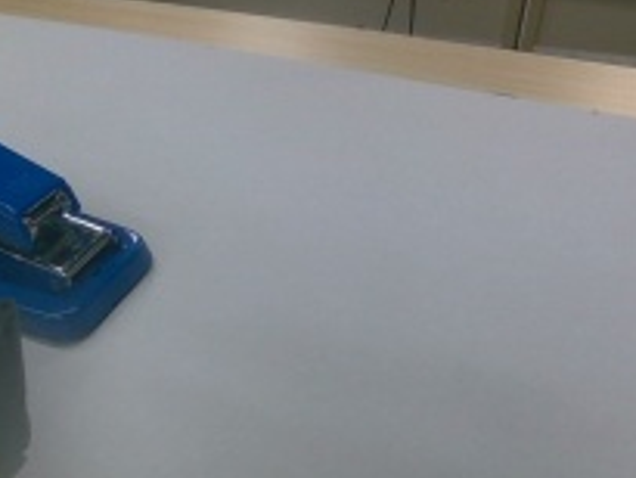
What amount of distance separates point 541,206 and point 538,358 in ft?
0.255

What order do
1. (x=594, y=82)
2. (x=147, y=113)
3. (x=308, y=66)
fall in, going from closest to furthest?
1. (x=147, y=113)
2. (x=308, y=66)
3. (x=594, y=82)

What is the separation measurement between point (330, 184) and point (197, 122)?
0.079m

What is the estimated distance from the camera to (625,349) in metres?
0.202

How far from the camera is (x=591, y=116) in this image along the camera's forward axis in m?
0.312

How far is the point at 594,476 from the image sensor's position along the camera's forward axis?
169 mm

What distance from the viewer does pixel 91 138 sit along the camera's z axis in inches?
11.87

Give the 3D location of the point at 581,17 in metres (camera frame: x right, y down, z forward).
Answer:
(0.503, -0.424, 1.352)

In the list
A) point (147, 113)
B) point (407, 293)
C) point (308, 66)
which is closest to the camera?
point (407, 293)

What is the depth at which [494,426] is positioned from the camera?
181 mm

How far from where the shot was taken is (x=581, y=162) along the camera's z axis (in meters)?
0.282

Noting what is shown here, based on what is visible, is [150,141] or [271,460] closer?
[271,460]

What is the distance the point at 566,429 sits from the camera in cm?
18.0

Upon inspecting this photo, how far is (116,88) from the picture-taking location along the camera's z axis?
340mm

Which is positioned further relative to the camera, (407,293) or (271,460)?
(407,293)

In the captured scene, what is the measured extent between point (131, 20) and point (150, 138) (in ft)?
0.676

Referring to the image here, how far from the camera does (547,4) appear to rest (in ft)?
4.457

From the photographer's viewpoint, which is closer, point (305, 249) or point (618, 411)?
point (618, 411)

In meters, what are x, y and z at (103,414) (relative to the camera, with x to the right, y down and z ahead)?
(-0.060, 0.049, 0.182)

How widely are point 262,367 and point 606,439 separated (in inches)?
3.73

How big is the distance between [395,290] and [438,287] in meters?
0.014

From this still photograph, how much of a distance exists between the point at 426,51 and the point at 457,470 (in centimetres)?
30.8

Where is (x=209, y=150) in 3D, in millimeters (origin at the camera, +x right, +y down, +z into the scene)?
(-47, -38, 291)
